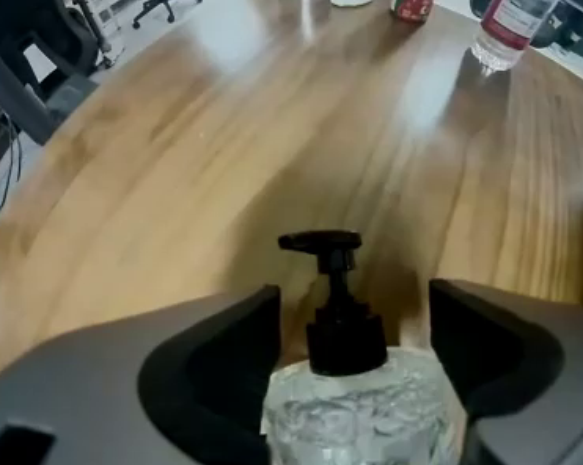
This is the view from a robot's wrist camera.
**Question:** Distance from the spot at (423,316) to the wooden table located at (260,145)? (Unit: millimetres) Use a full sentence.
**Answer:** In the real scene, the wooden table located at (260,145) and the spot at (423,316) are separated by 153 mm, point to point.

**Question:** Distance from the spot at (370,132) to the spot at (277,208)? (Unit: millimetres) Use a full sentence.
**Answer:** In the real scene, the spot at (277,208) and the spot at (370,132) are separated by 87 mm, point to point.

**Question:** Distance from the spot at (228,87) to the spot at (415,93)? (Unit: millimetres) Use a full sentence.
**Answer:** In the real scene, the spot at (415,93) and the spot at (228,87) are separated by 168 mm, point to point.

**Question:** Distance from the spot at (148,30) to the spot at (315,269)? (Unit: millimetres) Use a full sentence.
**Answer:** In the real scene, the spot at (315,269) and the spot at (148,30) are separated by 2526 mm, point to point.

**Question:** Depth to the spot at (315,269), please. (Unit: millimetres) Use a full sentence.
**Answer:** The depth of the spot at (315,269) is 139 mm.

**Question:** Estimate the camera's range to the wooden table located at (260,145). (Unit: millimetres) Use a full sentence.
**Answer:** Seen from the camera, the wooden table located at (260,145) lies at a depth of 165 mm.

